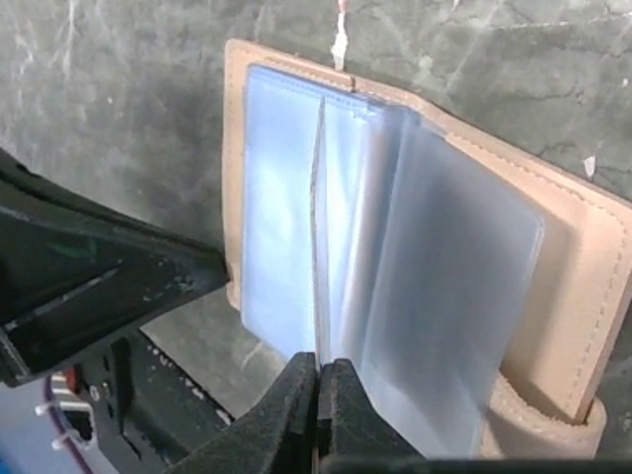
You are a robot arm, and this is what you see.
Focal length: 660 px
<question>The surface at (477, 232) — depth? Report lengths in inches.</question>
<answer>Somewhere near 5.8 in.</answer>
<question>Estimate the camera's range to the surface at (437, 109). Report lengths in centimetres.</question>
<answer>Roughly 17.1 cm.</answer>
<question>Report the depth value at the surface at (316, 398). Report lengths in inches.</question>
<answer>Depth: 4.5 in.</answer>
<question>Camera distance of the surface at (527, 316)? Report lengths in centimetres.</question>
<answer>About 14.4 cm.</answer>
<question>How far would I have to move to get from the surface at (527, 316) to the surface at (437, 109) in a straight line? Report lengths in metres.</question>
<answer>I'd say 0.060 m.</answer>
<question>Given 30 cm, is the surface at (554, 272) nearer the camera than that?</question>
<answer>Yes.</answer>
